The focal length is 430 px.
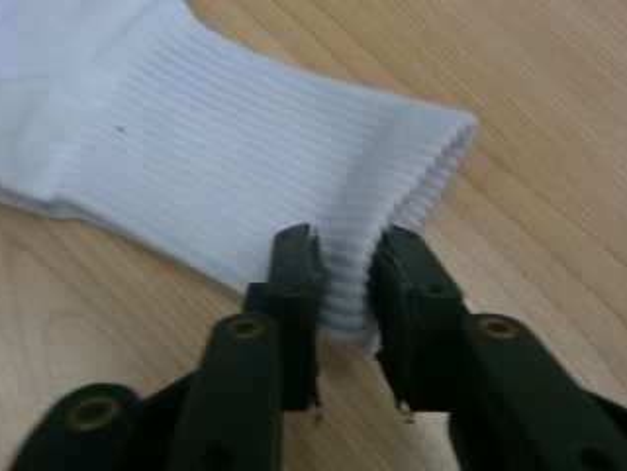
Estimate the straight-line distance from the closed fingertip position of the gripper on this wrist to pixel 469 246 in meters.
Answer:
0.04

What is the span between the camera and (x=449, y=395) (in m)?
0.07

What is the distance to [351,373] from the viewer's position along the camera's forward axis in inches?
4.59

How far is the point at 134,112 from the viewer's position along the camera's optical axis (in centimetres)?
12.8

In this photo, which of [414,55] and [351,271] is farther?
[414,55]

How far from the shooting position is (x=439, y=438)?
0.11 metres

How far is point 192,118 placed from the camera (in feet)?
0.42

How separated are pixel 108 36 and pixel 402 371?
0.15 m

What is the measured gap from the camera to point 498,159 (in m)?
0.14

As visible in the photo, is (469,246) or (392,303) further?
(469,246)

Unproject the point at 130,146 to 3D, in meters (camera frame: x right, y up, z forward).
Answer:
(-0.052, 0.026, 0.121)

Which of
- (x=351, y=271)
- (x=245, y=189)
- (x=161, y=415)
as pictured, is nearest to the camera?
(x=161, y=415)

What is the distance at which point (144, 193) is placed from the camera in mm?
113

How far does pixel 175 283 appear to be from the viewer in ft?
0.41

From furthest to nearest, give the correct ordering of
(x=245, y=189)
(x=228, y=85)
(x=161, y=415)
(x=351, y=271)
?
(x=228, y=85), (x=245, y=189), (x=351, y=271), (x=161, y=415)

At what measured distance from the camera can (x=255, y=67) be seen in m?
0.14

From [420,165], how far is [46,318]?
11.5 centimetres

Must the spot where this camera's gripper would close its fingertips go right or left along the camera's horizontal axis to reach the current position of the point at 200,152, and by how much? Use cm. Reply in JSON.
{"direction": "left", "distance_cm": 3.9}

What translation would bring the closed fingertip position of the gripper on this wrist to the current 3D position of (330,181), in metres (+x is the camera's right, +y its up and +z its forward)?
(-0.002, 0.021, 0.007)

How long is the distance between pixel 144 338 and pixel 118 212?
0.122 ft

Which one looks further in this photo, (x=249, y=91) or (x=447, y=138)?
(x=249, y=91)

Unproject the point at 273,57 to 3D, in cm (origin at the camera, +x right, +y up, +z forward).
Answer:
(-1.4, 6.2, 14.7)

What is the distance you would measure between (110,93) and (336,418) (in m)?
0.12

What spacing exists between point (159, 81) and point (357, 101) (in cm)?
6.4

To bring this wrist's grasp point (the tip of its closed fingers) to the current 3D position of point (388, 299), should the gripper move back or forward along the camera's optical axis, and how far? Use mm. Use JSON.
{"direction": "back", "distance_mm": 29}

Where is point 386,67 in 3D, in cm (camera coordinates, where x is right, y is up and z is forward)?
(2.6, 5.8, 14.8)

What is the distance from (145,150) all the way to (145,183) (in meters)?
0.01
